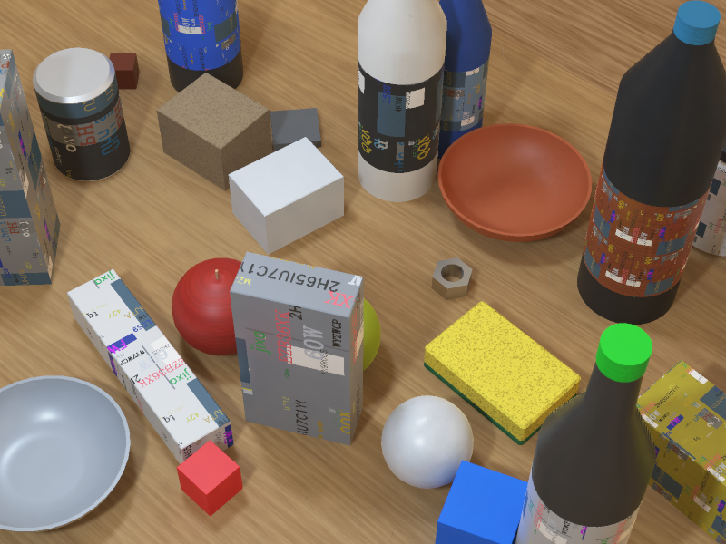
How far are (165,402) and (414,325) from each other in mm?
231

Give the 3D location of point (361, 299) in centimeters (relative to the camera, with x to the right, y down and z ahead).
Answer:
(-0.1, 2.0, 93.4)

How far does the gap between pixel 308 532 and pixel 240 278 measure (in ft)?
0.701

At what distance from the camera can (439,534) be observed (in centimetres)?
94.5

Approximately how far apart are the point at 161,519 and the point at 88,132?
37.6cm

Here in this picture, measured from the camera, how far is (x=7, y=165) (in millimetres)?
1018

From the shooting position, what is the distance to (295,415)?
1.021 metres

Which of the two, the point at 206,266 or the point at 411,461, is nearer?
the point at 411,461

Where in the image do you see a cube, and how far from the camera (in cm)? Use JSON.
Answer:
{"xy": [125, 70], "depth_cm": 127.8}

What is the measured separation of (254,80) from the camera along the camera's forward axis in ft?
4.291

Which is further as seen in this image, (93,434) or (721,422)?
(93,434)

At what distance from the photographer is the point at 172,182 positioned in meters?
1.217

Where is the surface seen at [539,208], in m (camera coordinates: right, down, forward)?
(0.166, -0.060, 1.194)

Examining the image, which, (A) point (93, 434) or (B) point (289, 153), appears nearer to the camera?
(A) point (93, 434)

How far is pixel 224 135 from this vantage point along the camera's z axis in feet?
3.857

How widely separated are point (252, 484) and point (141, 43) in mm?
548

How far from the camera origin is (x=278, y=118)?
1260mm

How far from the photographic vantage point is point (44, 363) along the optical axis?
108.5 centimetres
